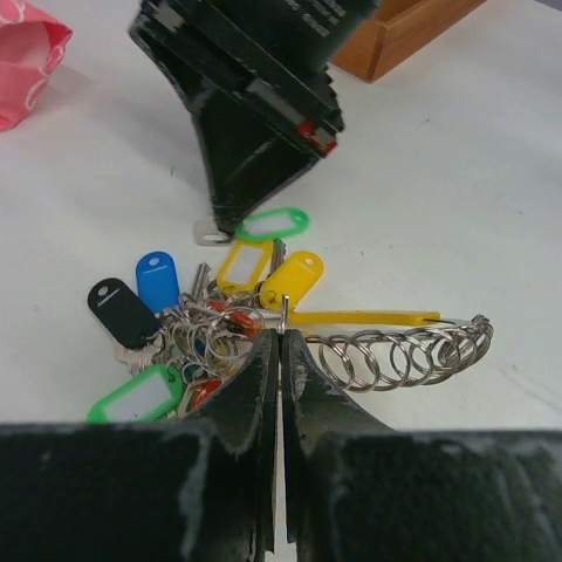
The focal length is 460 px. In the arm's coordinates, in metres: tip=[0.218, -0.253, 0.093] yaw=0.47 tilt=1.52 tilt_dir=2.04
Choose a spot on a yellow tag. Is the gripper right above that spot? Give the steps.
Yellow tag: at (300, 272)
Spot straight below the gripper: (267, 426)
Error right in the image ≈ 0.016 m
Error up in the image ≈ 0.085 m
Image right, in the arm's axes = (cos(yaw), sin(yaw)) = (cos(0.47), sin(0.47)) = (0.892, 0.453)
Image up, in the arm's axes = (-sin(yaw), cos(yaw)) = (-0.453, 0.892)
Move = error right × image right + error up × image up = 0.016 × (0.892, 0.453) + 0.085 × (-0.453, 0.892) = (-0.024, 0.083) m
New position = tip + move = (0.218, -0.253) + (-0.024, 0.083) = (0.194, -0.170) m
Distance to move = √((-0.024)² + 0.083²) = 0.086 m
Lined up (within 0.02 m)? 0.086 ≥ 0.02, so no
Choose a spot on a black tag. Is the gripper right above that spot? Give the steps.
Black tag: at (115, 305)
Spot straight below the gripper: (267, 426)
Error right in the image ≈ -0.081 m
Error up in the image ≈ 0.058 m
Image right, in the arm's axes = (cos(yaw), sin(yaw)) = (cos(0.47), sin(0.47)) = (0.892, 0.453)
Image up, in the arm's axes = (-sin(yaw), cos(yaw)) = (-0.453, 0.892)
Move = error right × image right + error up × image up = -0.081 × (0.892, 0.453) + 0.058 × (-0.453, 0.892) = (-0.099, 0.015) m
New position = tip + move = (0.218, -0.253) + (-0.099, 0.015) = (0.119, -0.238) m
Distance to move = √((-0.099)² + 0.015²) = 0.100 m
Lined up (within 0.02 m)? 0.100 ≥ 0.02, so no
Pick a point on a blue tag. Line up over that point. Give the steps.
Blue tag: at (155, 269)
Spot straight below the gripper: (267, 426)
Error right in the image ≈ -0.063 m
Error up in the image ≈ 0.080 m
Image right, in the arm's axes = (cos(yaw), sin(yaw)) = (cos(0.47), sin(0.47)) = (0.892, 0.453)
Image up, in the arm's axes = (-sin(yaw), cos(yaw)) = (-0.453, 0.892)
Move = error right × image right + error up × image up = -0.063 × (0.892, 0.453) + 0.080 × (-0.453, 0.892) = (-0.092, 0.043) m
New position = tip + move = (0.218, -0.253) + (-0.092, 0.043) = (0.126, -0.210) m
Distance to move = √((-0.092)² + 0.043²) = 0.102 m
Already lined up (within 0.02 m)? 0.102 ≥ 0.02, so no
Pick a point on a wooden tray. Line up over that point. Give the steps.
Wooden tray: at (404, 24)
Spot straight below the gripper: (267, 426)
Error right in the image ≈ 0.103 m
Error up in the image ≈ 0.318 m
Image right, in the arm's axes = (cos(yaw), sin(yaw)) = (cos(0.47), sin(0.47)) = (0.892, 0.453)
Image up, in the arm's axes = (-sin(yaw), cos(yaw)) = (-0.453, 0.892)
Move = error right × image right + error up × image up = 0.103 × (0.892, 0.453) + 0.318 × (-0.453, 0.892) = (-0.052, 0.330) m
New position = tip + move = (0.218, -0.253) + (-0.052, 0.330) = (0.166, 0.077) m
Distance to move = √((-0.052)² + 0.330²) = 0.334 m
Already lined up (within 0.02 m)? 0.334 ≥ 0.02, so no
